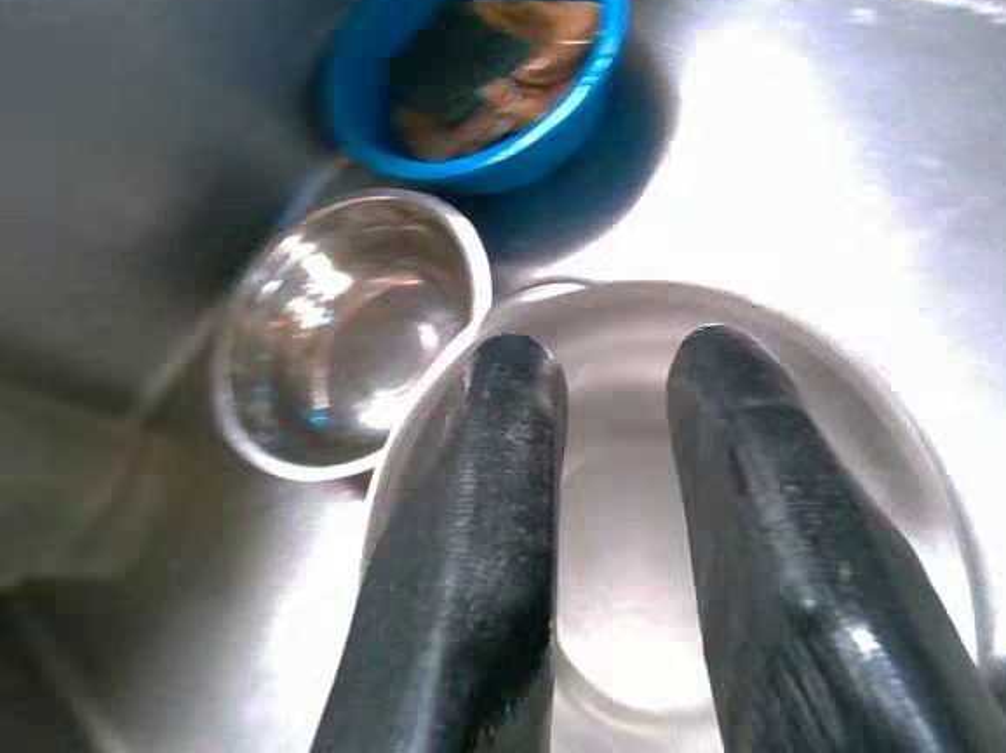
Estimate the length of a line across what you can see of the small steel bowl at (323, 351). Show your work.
Actual span ≈ 13.8 cm
Edge pixels: (245, 459), (434, 200)
Span in the image = √((434 − 245)² + (459 − 200)²) = 321 px
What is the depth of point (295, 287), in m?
0.33
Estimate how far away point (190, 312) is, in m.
0.36
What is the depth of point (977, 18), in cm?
29.5
